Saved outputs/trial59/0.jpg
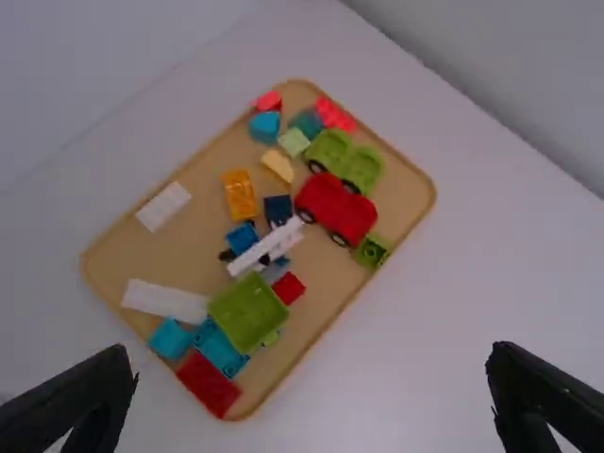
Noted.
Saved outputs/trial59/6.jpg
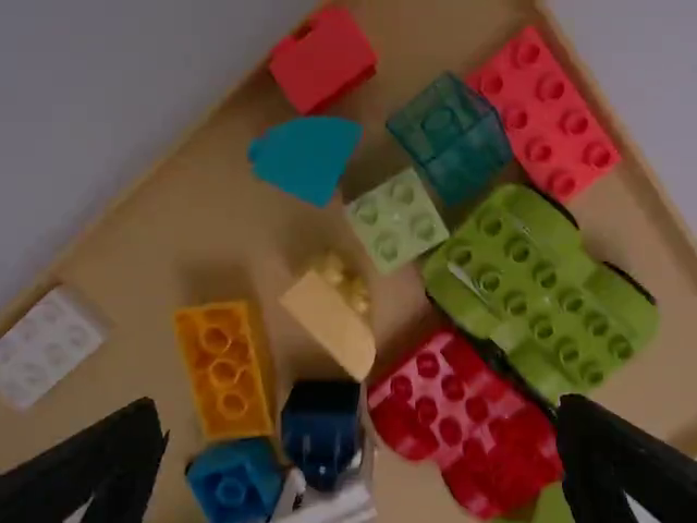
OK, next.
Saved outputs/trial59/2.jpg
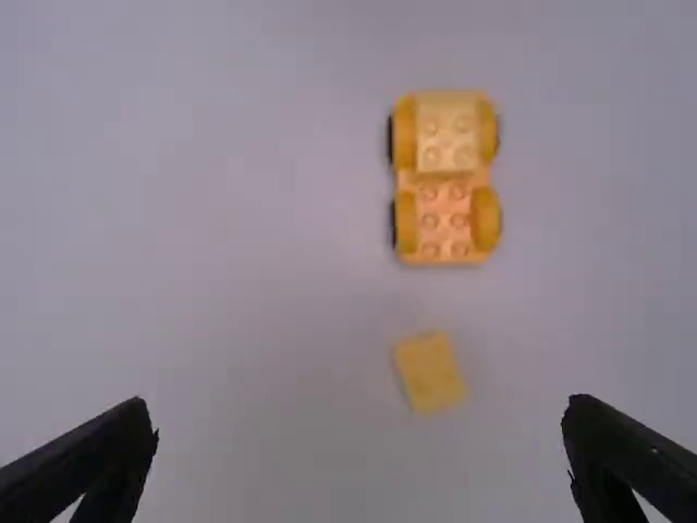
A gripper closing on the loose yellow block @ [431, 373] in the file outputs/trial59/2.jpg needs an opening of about 3.3cm.
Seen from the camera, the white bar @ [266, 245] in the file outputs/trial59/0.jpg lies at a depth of 40.2cm.
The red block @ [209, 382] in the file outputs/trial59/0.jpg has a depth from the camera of 37.3cm.
